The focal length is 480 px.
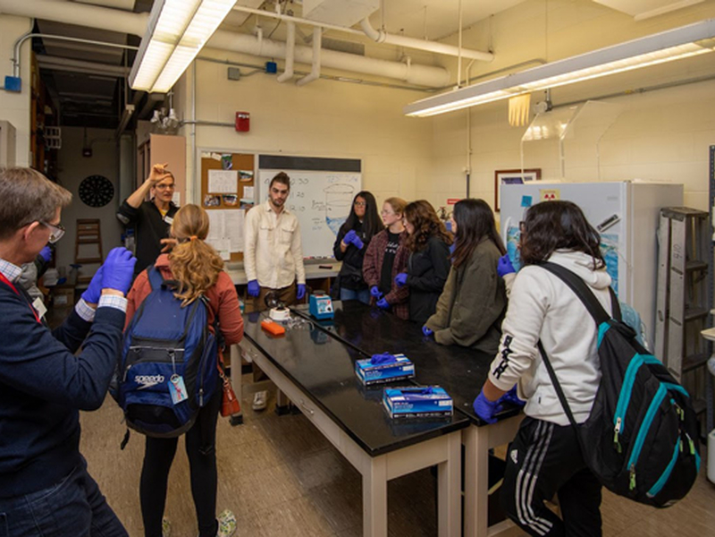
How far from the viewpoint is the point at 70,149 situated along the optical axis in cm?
742

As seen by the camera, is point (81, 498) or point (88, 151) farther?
point (88, 151)

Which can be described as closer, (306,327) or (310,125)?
(306,327)

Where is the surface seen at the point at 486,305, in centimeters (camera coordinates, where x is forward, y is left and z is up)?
(239, -60, -18)

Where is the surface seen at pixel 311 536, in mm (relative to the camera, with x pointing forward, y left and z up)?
(2117, 210, -1184)

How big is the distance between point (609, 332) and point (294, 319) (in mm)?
1769

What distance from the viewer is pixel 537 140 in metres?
4.37

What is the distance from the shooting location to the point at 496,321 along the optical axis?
2482mm

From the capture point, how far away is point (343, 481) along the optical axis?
2543mm

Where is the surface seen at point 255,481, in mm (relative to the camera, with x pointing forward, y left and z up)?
(2498, 547, -1128)

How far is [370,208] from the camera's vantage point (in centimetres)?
411

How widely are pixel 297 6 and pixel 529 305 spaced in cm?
368

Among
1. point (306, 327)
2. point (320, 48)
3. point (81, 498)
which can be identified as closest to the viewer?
point (81, 498)

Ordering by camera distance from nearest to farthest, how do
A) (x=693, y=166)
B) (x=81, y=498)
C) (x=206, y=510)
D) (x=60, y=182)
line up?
(x=81, y=498), (x=206, y=510), (x=693, y=166), (x=60, y=182)

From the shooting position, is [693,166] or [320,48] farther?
[320,48]

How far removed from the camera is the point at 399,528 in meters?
2.22

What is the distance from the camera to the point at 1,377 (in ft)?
2.96

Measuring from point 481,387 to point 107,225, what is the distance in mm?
7348

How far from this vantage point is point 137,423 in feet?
5.19

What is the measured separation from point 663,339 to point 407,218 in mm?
1793

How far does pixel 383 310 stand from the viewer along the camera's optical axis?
10.7 ft

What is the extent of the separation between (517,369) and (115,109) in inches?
329

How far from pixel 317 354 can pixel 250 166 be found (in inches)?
104
